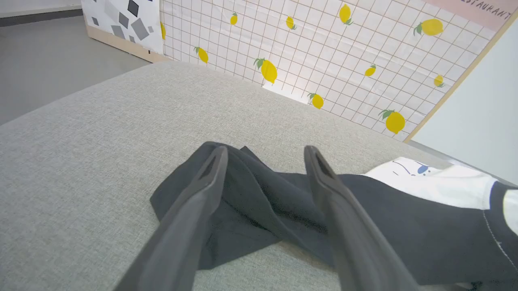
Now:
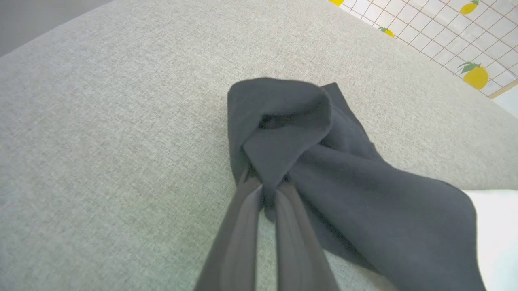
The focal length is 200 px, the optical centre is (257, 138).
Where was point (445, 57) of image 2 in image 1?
[366, 109]
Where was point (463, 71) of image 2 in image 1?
[383, 117]
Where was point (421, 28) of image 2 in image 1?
[340, 90]
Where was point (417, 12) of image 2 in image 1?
[334, 79]
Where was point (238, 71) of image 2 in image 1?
[159, 153]
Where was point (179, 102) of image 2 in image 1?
[97, 189]
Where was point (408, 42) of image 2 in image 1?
[334, 101]
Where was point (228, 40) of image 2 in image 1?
[154, 127]
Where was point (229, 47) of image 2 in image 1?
[154, 133]
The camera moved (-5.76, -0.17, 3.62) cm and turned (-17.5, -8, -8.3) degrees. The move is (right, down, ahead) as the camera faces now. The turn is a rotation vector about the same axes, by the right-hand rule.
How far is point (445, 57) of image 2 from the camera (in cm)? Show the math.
In image 1: (366, 109)
Lens distortion: too large to triangulate
Depth ≈ 68.7 cm
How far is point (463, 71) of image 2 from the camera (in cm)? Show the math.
In image 1: (383, 117)
Lens distortion: too large to triangulate
Depth ≈ 68.4 cm
